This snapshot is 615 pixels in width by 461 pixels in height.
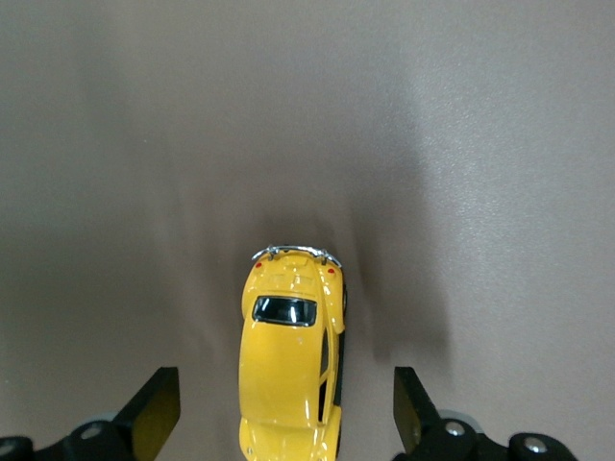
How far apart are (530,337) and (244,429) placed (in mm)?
136

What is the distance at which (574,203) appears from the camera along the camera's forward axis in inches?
6.15

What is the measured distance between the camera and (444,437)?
101 mm

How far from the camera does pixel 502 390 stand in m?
0.172

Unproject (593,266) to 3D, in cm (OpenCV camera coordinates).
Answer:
(12.1, 1.4, 15.8)

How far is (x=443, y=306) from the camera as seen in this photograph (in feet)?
0.563

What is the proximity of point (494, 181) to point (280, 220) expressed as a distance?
9.8cm

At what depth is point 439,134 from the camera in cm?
16.2

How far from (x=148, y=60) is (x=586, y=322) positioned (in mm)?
235

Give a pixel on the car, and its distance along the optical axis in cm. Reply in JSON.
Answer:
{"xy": [290, 361], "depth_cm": 14.9}

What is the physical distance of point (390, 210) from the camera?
0.558 feet

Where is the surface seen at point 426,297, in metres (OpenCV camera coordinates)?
(0.054, 0.029, 0.172)

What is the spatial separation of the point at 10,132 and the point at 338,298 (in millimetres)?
195

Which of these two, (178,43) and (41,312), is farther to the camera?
(41,312)

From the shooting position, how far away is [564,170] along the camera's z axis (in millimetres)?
155

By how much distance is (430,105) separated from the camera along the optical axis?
0.161m

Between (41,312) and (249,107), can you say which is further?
(41,312)

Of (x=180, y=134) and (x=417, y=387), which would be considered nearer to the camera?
(x=417, y=387)
